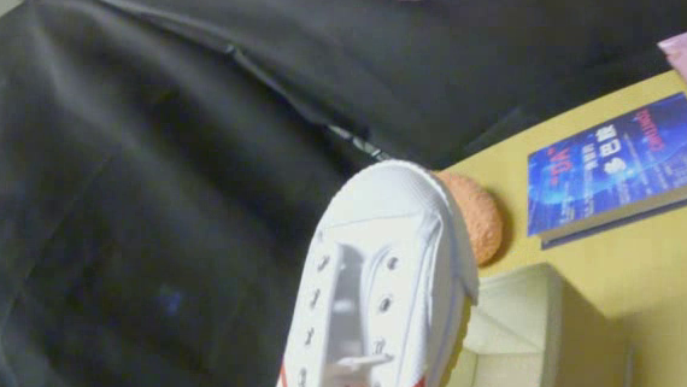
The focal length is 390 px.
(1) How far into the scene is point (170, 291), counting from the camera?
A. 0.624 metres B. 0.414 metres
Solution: A. 0.624 metres
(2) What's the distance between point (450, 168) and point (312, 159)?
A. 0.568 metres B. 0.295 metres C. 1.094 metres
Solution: B. 0.295 metres
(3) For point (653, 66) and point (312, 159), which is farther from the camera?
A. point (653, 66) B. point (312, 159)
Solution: B. point (312, 159)
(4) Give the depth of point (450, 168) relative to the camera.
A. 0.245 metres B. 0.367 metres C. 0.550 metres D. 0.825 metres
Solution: D. 0.825 metres
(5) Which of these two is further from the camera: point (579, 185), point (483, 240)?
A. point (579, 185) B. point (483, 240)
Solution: B. point (483, 240)
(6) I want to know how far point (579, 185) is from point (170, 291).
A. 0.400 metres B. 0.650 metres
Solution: B. 0.650 metres
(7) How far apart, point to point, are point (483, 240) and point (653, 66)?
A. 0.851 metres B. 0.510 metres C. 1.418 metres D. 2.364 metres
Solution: B. 0.510 metres
